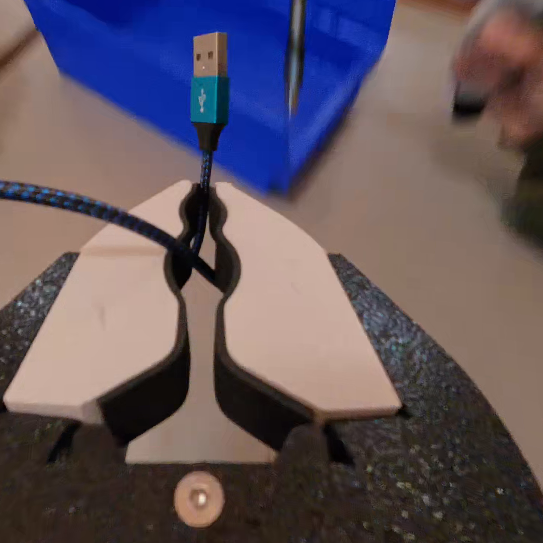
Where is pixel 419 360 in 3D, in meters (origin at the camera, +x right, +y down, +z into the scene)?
(0.024, 0.015, 0.078)

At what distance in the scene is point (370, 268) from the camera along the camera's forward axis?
373mm

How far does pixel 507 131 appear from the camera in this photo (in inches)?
13.43

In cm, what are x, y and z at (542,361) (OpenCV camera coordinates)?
(20.4, 6.5, 37.2)

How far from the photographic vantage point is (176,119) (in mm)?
346

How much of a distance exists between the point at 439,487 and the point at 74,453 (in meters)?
0.050

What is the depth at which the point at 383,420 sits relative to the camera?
0.069 meters

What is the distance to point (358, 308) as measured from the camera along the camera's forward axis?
86 mm

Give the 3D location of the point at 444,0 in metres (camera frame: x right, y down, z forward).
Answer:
(0.218, -0.357, 0.536)

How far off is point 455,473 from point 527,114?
33.0 centimetres

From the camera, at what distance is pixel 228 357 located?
0.239ft

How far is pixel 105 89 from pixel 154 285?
0.363m

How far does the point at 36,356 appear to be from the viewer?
2.62 inches

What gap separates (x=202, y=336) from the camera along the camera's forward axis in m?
0.319

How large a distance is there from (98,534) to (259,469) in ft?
0.067

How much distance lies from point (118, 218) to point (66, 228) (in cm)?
28.2

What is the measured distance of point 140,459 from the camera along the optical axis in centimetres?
28.0
